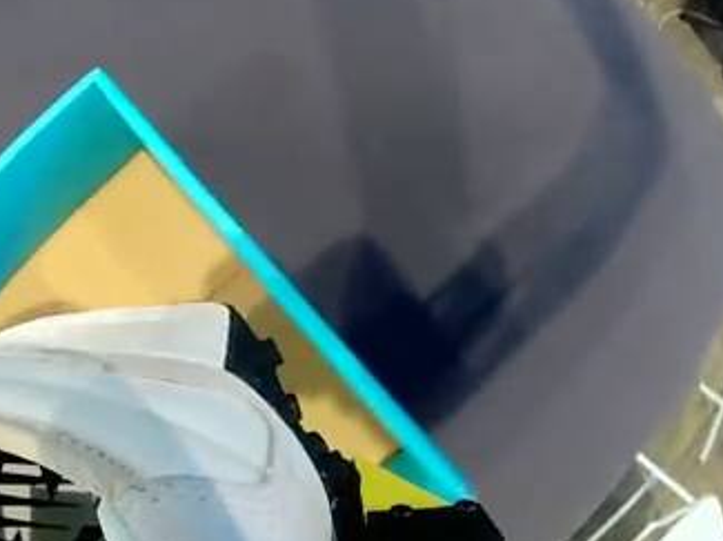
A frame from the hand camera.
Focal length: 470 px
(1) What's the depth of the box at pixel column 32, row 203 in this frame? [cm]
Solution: 29.8
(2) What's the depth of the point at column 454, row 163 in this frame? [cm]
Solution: 44.0
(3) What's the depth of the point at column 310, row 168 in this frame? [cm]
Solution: 41.4
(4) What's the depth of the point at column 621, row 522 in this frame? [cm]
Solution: 131.8
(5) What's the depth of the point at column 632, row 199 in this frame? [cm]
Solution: 48.0
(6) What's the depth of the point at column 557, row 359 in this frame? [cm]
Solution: 44.4
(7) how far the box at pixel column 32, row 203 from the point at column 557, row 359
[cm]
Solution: 49.7
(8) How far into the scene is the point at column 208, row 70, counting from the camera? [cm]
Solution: 40.5
